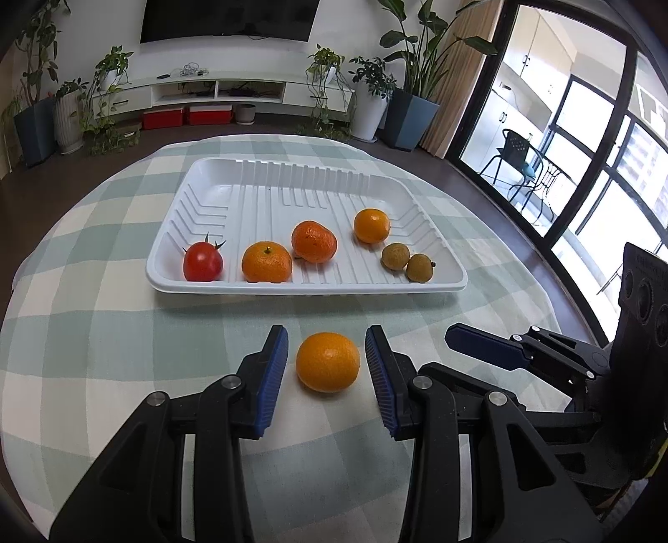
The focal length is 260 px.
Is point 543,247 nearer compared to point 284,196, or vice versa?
point 284,196

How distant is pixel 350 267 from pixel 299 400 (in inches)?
5.37

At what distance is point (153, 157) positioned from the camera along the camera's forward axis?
31.4 centimetres

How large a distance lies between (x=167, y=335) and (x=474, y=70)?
2844mm

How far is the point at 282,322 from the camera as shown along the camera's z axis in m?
0.191

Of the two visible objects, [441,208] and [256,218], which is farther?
[441,208]

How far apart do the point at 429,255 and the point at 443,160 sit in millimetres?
2768

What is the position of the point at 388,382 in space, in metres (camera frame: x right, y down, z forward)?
(0.017, 0.031, 0.065)

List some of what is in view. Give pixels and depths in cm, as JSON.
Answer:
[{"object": "tray", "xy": [439, 288], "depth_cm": 21.5}]

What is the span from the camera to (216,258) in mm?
187

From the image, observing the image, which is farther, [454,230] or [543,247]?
[543,247]

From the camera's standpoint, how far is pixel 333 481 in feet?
0.392

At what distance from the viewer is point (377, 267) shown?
0.848 feet

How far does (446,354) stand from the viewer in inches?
7.99

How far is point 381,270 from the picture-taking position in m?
0.256

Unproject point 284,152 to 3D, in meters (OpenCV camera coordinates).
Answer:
(-0.070, -0.194, 0.399)

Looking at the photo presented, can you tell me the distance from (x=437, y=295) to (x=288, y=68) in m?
2.213

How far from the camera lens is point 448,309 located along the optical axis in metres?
0.241
